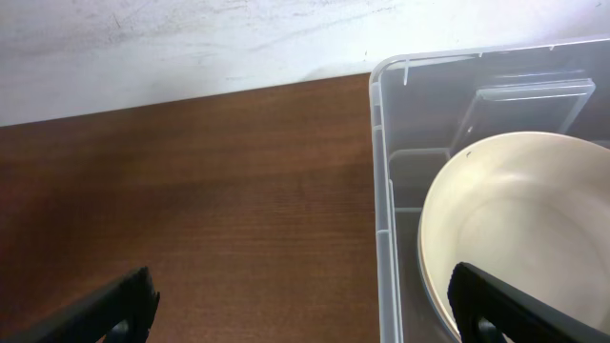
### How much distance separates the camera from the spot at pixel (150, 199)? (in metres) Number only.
0.414

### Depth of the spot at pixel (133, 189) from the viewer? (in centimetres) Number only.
42.8

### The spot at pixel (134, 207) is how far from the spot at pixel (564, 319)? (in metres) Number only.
0.452

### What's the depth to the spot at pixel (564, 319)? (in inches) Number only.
2.4

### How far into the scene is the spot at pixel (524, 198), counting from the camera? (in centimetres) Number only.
28.4

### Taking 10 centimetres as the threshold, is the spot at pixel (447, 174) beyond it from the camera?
Yep

